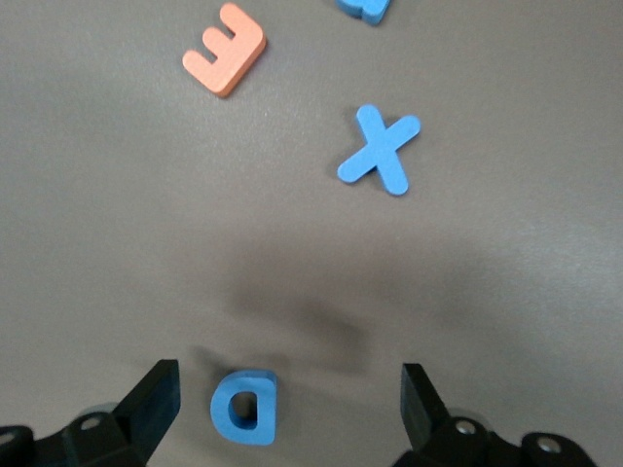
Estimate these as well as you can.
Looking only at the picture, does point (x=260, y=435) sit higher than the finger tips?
No.
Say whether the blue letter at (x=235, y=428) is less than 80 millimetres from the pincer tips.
Yes.
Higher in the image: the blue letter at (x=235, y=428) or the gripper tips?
The gripper tips.
